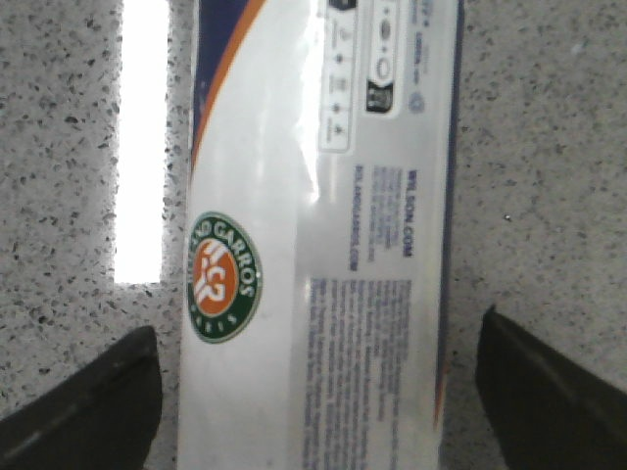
Please report the distance between the fingertips and the can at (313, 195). In millimetres, please. Answer: 41 mm
